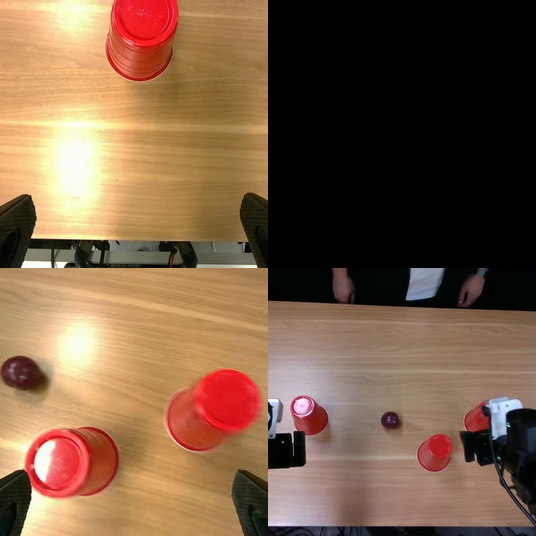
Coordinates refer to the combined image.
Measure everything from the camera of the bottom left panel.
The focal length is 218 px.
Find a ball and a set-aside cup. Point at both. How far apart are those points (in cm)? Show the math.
Ball: at (21, 372), depth ≈ 30.1 cm
Set-aside cup: at (70, 460), depth ≈ 19.8 cm
Difference across the image ≈ 13.7 cm
Depth difference = 30.1 - 19.8 = 10.3 cm
Straight-line distance = √(difference across the image² + depth difference²) = √(13.7² + 10.3²) = 17.1 cm
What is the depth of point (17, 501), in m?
0.086
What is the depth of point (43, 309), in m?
0.372
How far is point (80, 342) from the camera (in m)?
0.354
